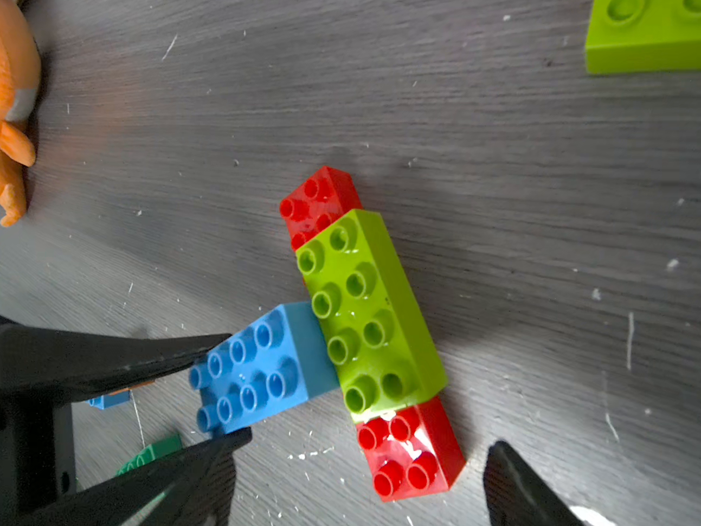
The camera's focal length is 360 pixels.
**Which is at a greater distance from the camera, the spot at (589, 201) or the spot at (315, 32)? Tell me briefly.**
It's the spot at (315, 32).

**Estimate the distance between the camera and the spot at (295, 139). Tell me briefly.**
0.196m.

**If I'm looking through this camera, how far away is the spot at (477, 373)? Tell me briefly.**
Roughly 0.142m from the viewpoint.

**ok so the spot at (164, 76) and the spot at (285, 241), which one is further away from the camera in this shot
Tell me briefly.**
I think the spot at (164, 76).

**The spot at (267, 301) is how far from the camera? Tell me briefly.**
Close to 0.213m.

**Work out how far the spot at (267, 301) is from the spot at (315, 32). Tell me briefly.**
It comes to 0.137m.

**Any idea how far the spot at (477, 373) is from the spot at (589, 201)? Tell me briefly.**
0.071m or so.

